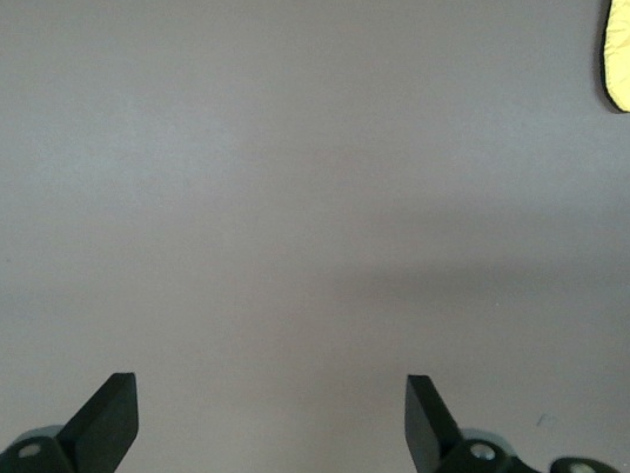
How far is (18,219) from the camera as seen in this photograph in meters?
0.574

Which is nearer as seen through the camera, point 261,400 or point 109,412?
point 109,412

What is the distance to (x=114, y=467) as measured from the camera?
13.0cm

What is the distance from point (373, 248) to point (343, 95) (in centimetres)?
19.9

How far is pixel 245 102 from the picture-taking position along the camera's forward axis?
568 mm

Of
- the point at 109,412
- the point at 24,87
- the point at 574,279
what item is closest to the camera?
the point at 109,412

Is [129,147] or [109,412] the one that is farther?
[129,147]

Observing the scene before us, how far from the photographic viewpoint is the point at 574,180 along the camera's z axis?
0.599 meters

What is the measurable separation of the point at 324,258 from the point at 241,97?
9.09 inches

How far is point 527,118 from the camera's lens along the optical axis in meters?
0.586

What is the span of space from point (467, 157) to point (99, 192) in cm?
47.5

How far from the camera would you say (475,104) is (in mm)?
581

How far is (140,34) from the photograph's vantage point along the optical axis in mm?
552

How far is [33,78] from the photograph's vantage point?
0.553 metres

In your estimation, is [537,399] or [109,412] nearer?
[109,412]

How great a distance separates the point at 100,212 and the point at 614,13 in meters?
0.685

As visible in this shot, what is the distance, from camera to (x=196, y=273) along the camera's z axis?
1.944 feet

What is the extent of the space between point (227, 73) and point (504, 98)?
13.86 inches

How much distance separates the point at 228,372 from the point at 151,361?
105mm

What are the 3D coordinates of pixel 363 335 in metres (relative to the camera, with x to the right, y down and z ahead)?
(0.065, 0.132, 0.613)

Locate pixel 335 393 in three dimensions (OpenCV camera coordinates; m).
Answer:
(0.027, 0.213, 0.622)

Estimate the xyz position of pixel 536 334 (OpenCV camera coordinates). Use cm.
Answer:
(29.8, 13.2, 62.4)

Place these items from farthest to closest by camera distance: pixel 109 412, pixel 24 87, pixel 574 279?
pixel 574 279 → pixel 24 87 → pixel 109 412
